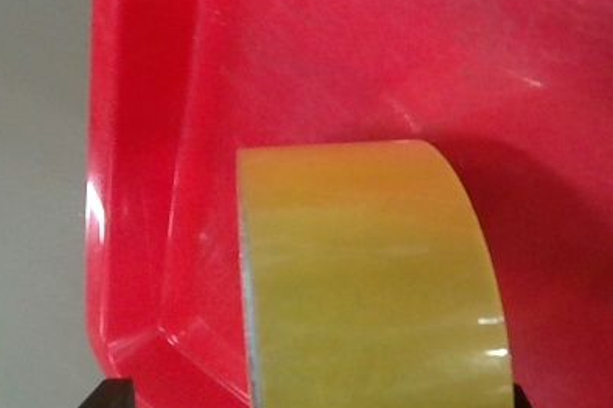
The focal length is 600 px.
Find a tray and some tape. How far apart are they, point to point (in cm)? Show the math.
Tray: at (509, 38), depth: about 16.7 cm
Tape: at (379, 348), depth: about 11.9 cm
Gap across the image: about 8.2 cm
Depth gap = 16.7 - 11.9 = 4.8 cm
Total distance = sqrt(gap across the image^2 + depth gap^2) = sqrt(8.2^2 + 4.8^2) = 9.5 cm
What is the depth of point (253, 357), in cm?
12.1
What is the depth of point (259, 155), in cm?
15.5
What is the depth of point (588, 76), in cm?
15.9
